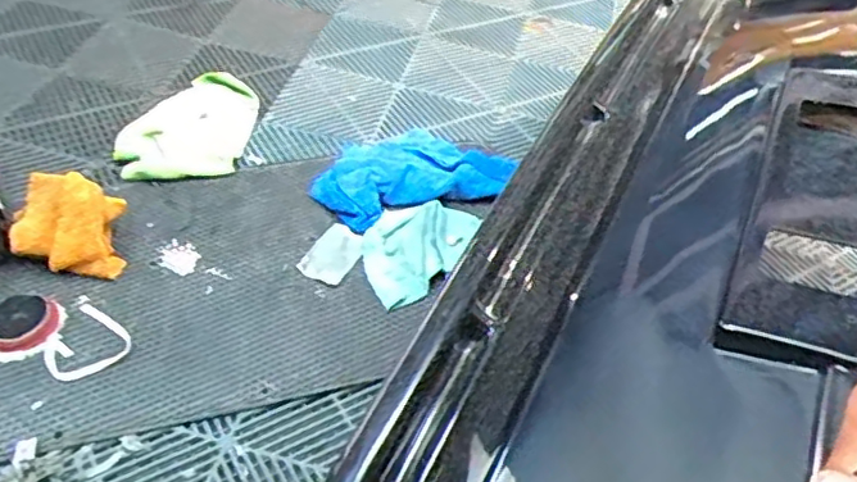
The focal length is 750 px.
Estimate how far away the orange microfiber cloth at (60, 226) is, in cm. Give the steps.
Edges: (13, 215), (120, 215)
Physical size: about 15.7 cm
Size in pixels = 120 - 13 = 107 px
Depth = focal length * physical size / size in pixels = 750 * 15.7 / 107 = 110.0 cm
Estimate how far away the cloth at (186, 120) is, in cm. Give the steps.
Edges: (122, 178), (253, 90)
Physical size: about 28.5 cm
Size in pixels = sqrt((253 - 122)^2 + (178 - 90)^2) = 158 px
Depth = focal length * physical size / size in pixels = 750 * 28.5 / 158 = 135.3 cm
